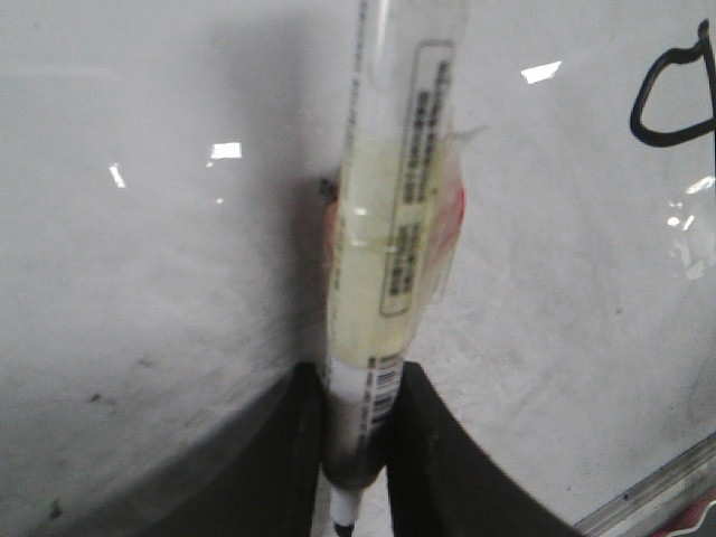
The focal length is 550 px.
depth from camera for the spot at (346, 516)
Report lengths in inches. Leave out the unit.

4.6

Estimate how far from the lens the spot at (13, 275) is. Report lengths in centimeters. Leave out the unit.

9.6

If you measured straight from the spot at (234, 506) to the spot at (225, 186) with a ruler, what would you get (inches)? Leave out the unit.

2.4

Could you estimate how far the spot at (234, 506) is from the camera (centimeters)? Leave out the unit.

6.6

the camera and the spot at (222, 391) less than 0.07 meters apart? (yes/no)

No

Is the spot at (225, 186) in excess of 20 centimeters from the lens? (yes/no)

No

